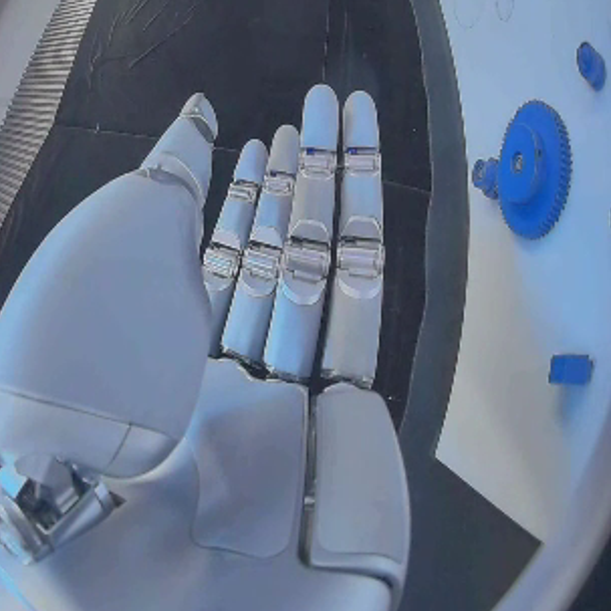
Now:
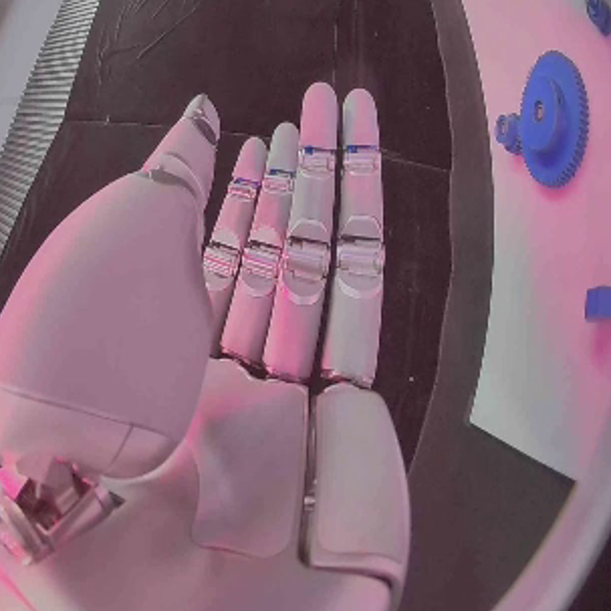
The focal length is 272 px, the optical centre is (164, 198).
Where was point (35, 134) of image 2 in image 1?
[25, 137]
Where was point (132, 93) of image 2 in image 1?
[122, 103]
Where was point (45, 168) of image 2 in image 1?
[33, 173]
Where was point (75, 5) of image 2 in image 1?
[69, 9]
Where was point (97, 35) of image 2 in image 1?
[90, 42]
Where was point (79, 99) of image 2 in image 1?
[69, 105]
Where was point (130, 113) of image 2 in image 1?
[119, 123]
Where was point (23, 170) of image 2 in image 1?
[12, 173]
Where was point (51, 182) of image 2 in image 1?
[39, 187]
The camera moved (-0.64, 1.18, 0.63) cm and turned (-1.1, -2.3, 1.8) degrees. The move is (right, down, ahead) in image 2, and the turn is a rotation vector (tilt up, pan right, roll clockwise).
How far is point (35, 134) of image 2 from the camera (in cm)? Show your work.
In image 1: (25, 137)
Lens distortion: too large to triangulate
Depth by eye ≈ 119.0 cm
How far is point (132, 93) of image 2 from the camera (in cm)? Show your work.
In image 1: (122, 103)
Lens distortion: too large to triangulate
Depth by eye ≈ 95.6 cm
